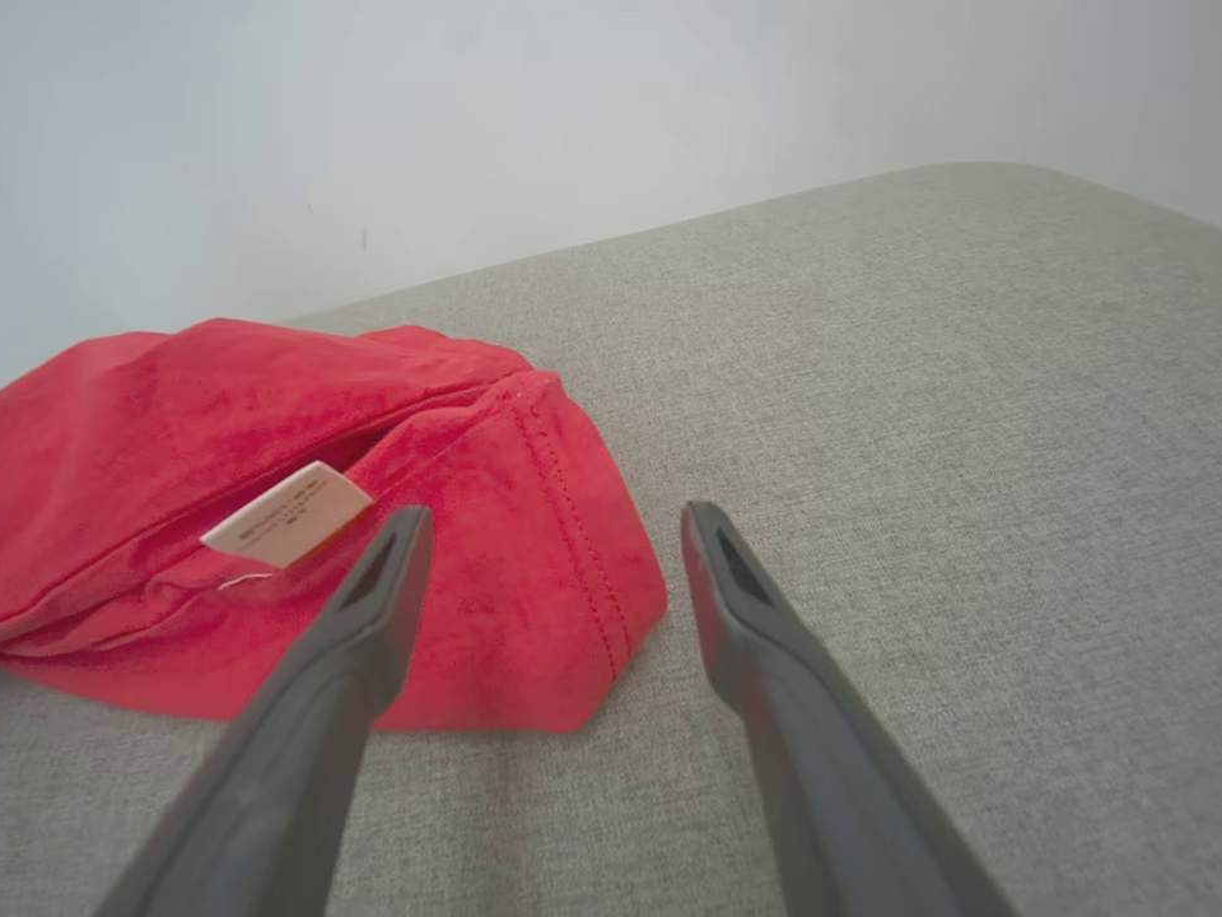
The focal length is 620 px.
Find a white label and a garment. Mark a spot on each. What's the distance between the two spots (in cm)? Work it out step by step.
White label: at (285, 516), depth ≈ 14.8 cm
Garment: at (82, 483), depth ≈ 17.0 cm
Difference across the image ≈ 7.0 cm
Depth difference = 17.0 - 14.8 = 2.2 cm
Distance = sqrt(difference across the image^2 + depth difference^2) = sqrt(7.0^2 + 2.2^2) = 7.3 cm
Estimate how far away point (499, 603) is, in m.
0.155
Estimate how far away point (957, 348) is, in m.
0.225
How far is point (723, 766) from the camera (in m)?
0.137
